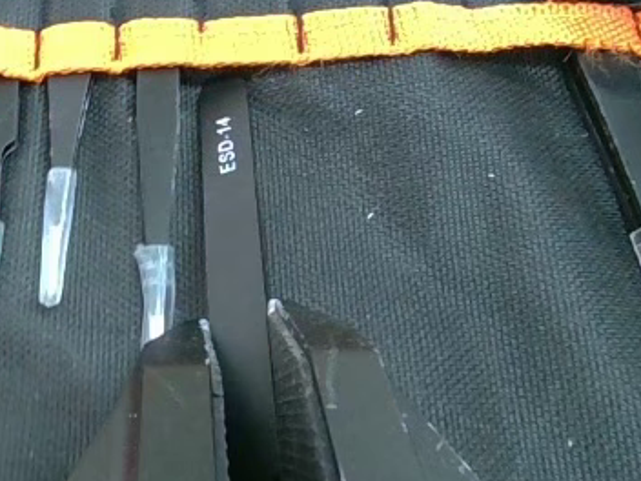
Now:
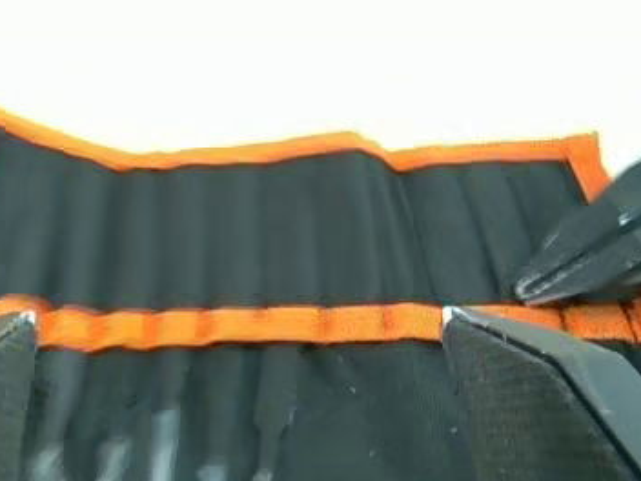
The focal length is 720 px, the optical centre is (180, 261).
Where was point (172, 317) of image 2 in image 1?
[68, 33]
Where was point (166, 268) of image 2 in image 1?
out of view
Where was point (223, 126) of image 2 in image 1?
out of view
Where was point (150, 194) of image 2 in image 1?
out of view
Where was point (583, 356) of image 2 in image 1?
on the gripper
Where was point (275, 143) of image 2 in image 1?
out of view
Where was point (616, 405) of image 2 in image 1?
on the gripper
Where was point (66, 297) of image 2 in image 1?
out of view
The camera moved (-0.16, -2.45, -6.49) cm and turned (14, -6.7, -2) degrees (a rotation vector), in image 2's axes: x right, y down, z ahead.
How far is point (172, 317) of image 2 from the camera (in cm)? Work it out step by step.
Same point in image 1: (68, 33)
Lens distortion: small
With the camera's turn undone = (68, 33) rotated by (-14, 6.7, 2) degrees = (161, 215)
Disparity in y = 215 − 317 = -102 px
Pixels from centre = 215 − 261 = -46 px
Depth = (focal length × move down − pixels from centre × move ahead) / disparity = (720 × (-2.45) − (-46) × (-6.49)) / (-102) = (-1764 − 298.54) / (-102) = -2062.54 / (-102) = 20.2 cm
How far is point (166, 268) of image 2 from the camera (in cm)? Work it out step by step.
Same point in image 1: out of view, so can't triangulate
Depth ≈ 21.1 cm
